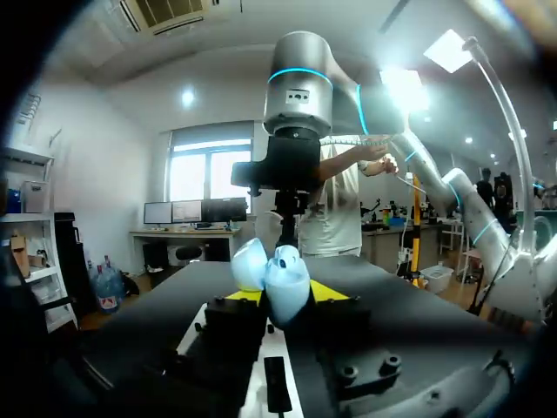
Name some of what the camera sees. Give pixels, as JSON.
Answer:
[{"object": "case", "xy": [279, 278]}]

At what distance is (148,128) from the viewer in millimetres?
2264

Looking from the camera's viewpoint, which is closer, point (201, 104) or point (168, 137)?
point (201, 104)

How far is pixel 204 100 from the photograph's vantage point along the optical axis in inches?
81.41

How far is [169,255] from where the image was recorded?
232.3 centimetres

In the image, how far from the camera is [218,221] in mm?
2340

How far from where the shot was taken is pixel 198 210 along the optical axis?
231.7 centimetres

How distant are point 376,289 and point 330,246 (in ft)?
1.404

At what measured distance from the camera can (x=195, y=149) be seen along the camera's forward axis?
2.803 meters

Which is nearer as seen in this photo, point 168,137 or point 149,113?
point 149,113

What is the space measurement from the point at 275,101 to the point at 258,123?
2.999 metres

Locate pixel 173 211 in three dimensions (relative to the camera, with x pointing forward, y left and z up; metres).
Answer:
(2.282, 1.627, 0.025)

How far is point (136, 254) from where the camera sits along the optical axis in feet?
6.585

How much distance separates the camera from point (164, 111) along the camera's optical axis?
202.4 cm

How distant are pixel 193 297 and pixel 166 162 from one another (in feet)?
10.357

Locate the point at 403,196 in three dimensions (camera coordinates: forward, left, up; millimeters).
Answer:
(2792, -2087, 295)

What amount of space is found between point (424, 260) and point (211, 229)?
2517 mm
